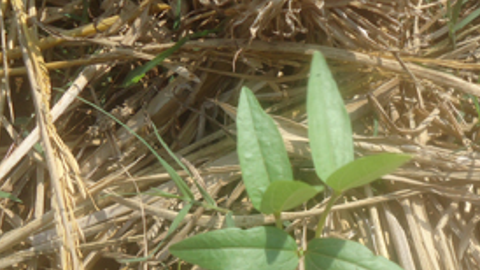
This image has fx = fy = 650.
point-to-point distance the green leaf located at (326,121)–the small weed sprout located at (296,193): 4.2cm
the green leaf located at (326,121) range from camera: 34.4cm
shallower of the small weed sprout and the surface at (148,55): the small weed sprout
